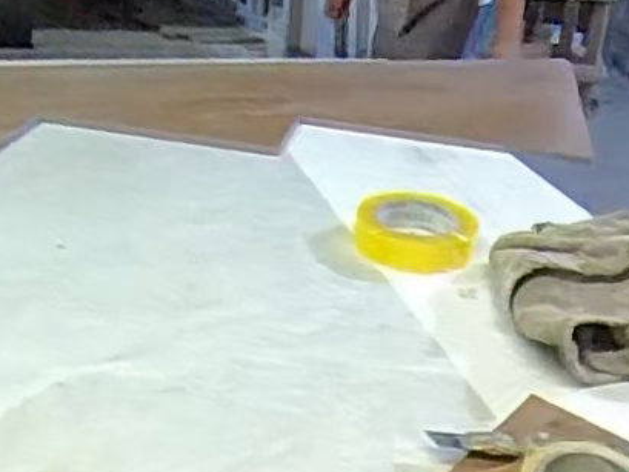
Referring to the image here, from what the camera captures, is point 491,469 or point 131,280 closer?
point 491,469

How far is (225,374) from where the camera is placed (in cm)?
67.8

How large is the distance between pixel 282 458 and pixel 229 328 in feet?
0.53

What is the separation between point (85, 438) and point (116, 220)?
1.019 ft

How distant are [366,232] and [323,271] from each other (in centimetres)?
5.9

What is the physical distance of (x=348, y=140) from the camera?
1149 millimetres

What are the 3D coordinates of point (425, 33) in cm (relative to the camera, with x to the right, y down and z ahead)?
(32.5, -59.8, 255.9)

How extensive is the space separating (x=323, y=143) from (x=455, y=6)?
4.604 feet

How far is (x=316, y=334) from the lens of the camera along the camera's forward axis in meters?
0.73

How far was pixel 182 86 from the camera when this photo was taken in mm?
1241

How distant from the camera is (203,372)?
67.7 centimetres

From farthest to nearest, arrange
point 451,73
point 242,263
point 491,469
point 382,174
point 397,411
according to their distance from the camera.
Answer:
point 451,73
point 382,174
point 242,263
point 397,411
point 491,469

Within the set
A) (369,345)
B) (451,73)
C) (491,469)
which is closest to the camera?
(491,469)

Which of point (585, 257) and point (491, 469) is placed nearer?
point (491, 469)

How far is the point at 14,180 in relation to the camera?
95.4 centimetres

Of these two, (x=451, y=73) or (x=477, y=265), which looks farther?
(x=451, y=73)

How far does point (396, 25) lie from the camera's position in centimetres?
241.5

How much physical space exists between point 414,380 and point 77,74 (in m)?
0.74

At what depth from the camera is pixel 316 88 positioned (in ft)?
4.45

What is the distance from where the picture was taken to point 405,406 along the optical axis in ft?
2.15

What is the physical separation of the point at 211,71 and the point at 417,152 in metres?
0.33

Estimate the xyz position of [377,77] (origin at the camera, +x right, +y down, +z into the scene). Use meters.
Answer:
(0.099, -0.250, 1.377)

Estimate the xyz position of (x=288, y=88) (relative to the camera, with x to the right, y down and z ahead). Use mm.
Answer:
(-39, -225, 1341)
